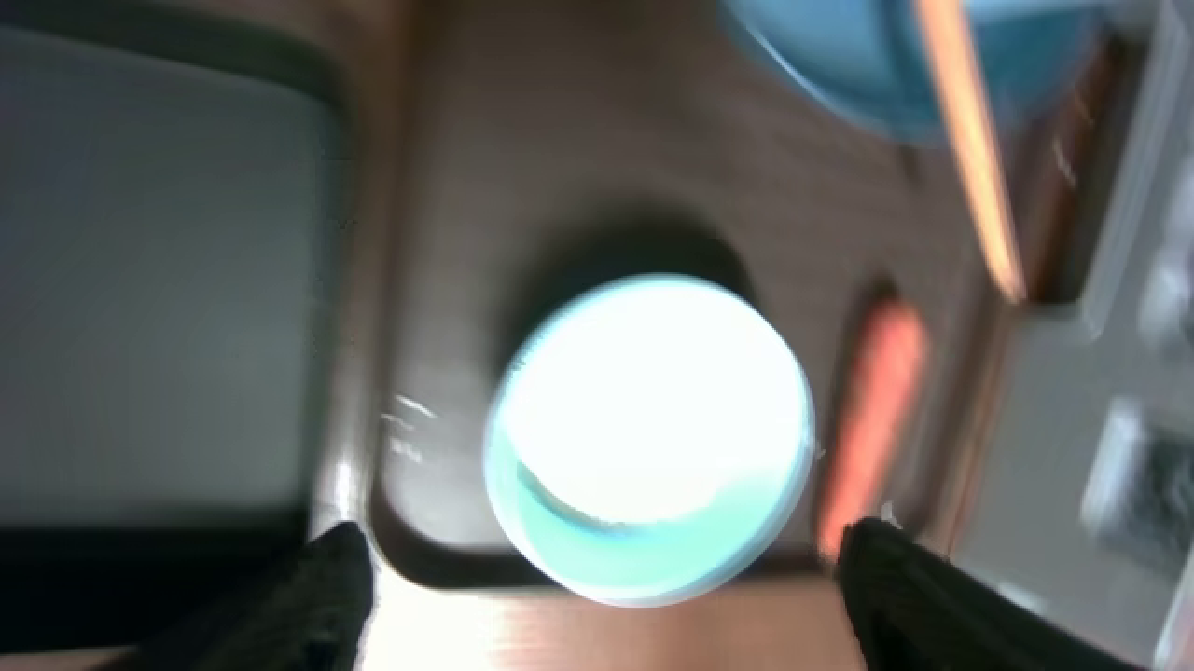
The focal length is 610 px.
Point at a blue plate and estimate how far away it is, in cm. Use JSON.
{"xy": [840, 43], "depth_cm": 25.1}
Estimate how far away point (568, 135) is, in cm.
22.9
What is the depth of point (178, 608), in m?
0.22
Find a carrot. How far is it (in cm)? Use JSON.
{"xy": [892, 343], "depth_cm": 27.1}
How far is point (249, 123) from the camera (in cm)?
19.4
